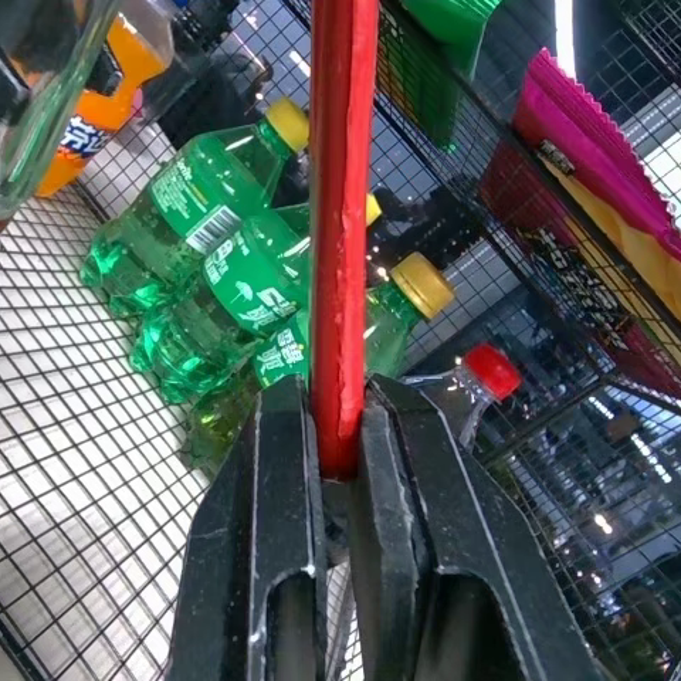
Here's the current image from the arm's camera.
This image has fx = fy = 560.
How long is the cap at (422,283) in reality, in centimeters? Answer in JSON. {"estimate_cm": 2.9}
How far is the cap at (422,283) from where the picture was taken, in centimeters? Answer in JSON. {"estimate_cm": 26.8}
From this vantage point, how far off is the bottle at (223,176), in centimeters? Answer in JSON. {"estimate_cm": 30.8}
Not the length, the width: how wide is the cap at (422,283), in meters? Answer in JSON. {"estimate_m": 0.020}
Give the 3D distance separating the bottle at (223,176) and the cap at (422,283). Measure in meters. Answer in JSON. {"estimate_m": 0.123}
